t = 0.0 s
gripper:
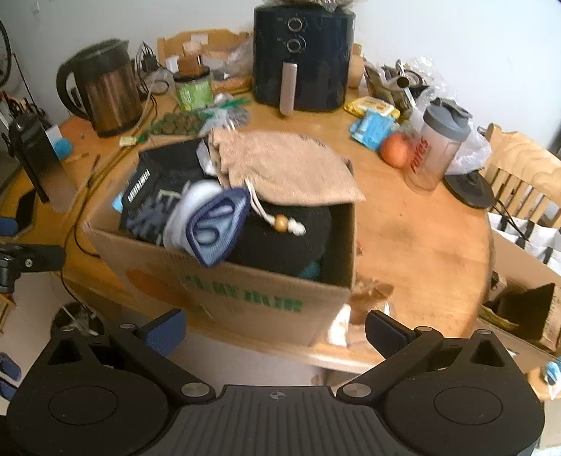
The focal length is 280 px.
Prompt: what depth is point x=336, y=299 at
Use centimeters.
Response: 19.7 cm.

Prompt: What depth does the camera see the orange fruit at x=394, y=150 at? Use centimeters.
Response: 50.7 cm.

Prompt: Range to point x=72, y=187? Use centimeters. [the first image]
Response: 44.9 cm.

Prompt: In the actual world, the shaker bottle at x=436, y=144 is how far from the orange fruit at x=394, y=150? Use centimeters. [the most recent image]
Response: 11.4 cm.

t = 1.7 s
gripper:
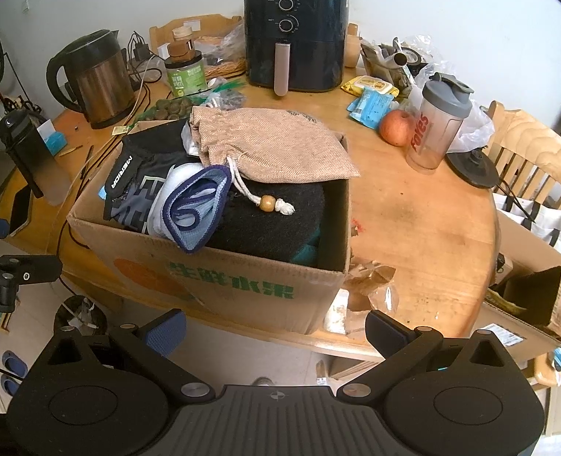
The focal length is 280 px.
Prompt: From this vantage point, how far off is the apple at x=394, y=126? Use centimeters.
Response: 47.5 cm.

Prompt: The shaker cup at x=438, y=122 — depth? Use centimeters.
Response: 37.1 cm.

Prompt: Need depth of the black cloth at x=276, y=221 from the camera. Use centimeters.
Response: 20.4 cm.

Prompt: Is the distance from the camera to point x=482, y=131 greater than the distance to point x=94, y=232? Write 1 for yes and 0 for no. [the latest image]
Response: 1

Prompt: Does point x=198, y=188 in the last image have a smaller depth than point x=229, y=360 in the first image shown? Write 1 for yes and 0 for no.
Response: 1

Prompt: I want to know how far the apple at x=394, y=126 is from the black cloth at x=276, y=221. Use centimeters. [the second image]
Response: 40.1 cm.

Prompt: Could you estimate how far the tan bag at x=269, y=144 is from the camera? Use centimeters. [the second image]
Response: 20.5 cm.

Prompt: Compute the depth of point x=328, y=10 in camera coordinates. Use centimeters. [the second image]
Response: 44.2 cm.

